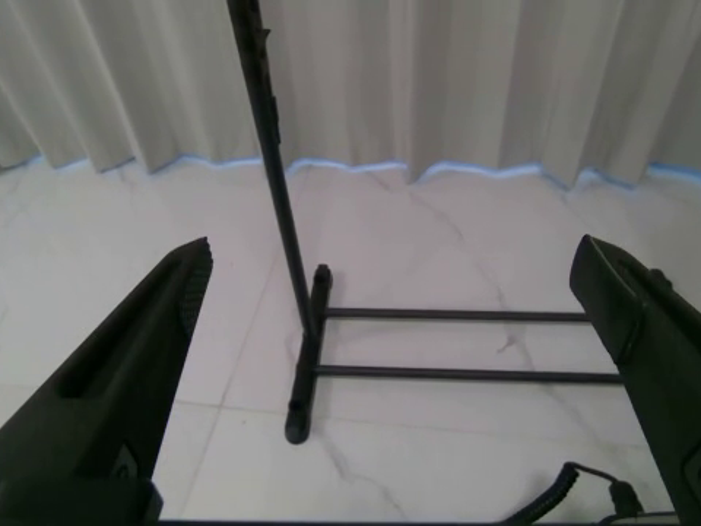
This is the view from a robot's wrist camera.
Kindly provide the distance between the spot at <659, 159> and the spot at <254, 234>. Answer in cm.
approx 113.0 cm
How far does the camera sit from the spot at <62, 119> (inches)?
Estimated at 55.9 in.
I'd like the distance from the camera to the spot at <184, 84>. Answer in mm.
Roughly 1335 mm from the viewpoint.
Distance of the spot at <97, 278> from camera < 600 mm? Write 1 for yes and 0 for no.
0
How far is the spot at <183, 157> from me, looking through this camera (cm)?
Around 152.2 cm.
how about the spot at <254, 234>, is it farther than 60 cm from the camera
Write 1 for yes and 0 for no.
1
